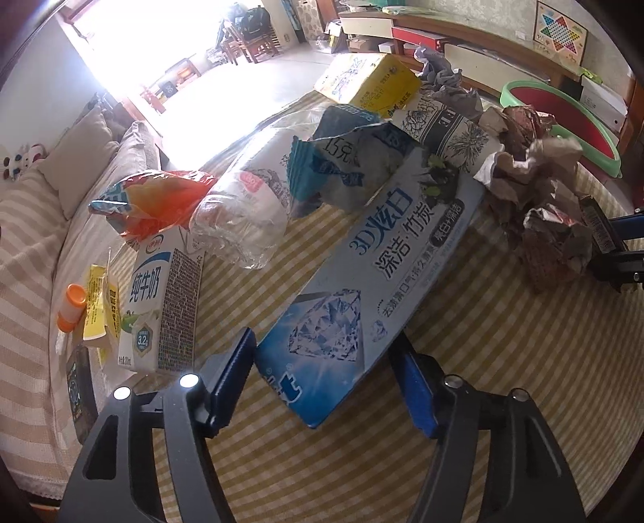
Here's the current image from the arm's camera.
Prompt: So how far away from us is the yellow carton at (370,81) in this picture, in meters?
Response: 0.131 meters

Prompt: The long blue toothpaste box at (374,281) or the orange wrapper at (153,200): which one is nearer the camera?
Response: The long blue toothpaste box

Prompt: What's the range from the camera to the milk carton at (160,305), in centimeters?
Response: 13.6 centimeters

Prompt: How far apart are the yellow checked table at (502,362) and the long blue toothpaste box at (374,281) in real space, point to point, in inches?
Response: 3.6 inches

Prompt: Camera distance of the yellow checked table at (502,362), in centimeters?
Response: 10.3 centimeters

